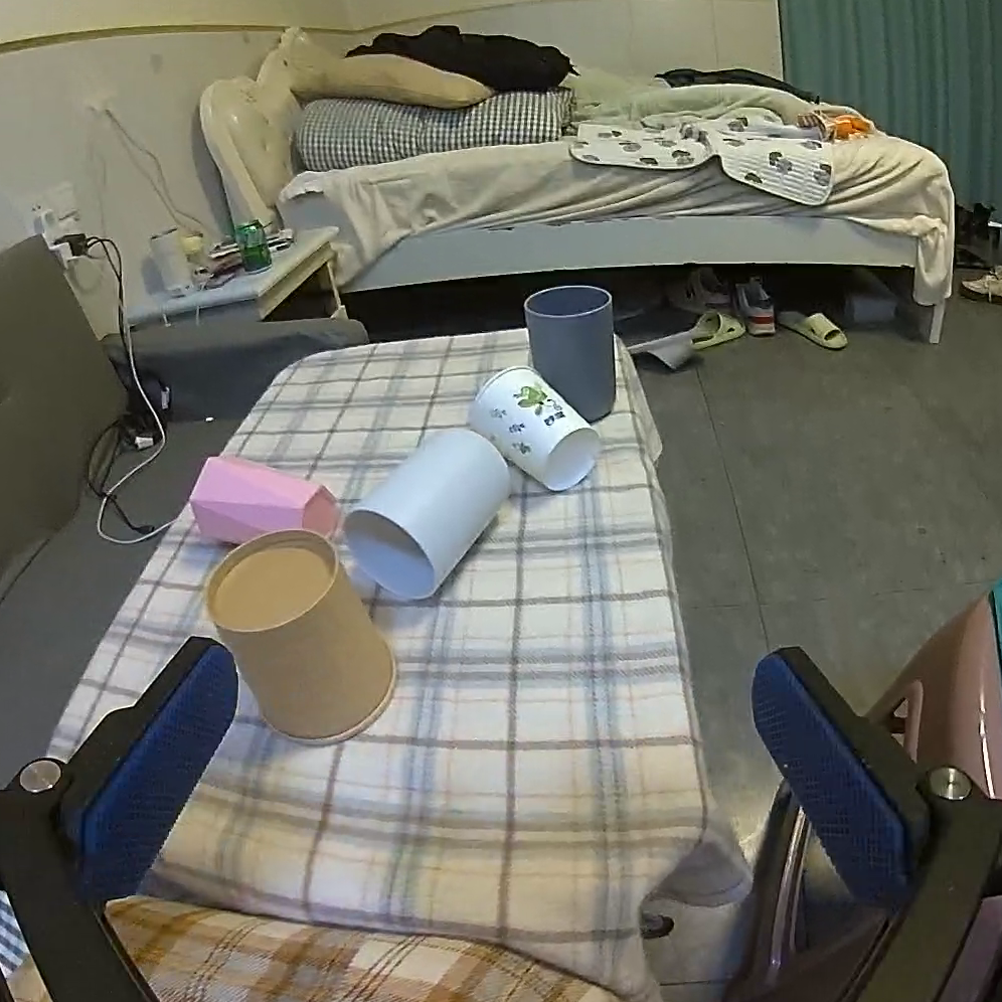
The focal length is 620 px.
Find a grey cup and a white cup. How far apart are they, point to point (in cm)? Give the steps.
Grey cup: pixel (567, 319), depth: about 46.2 cm
White cup: pixel (517, 410), depth: about 44.3 cm
Offset across the image: about 8.2 cm
Depth offset = 46.2 - 44.3 = 1.9 cm
Straight-line distance = sqrt(offset across the image^2 + depth offset^2) = sqrt(8.2^2 + 1.9^2) = 8.4 cm
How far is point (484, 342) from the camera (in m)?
0.688
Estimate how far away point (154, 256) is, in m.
1.266
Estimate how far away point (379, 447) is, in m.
0.539
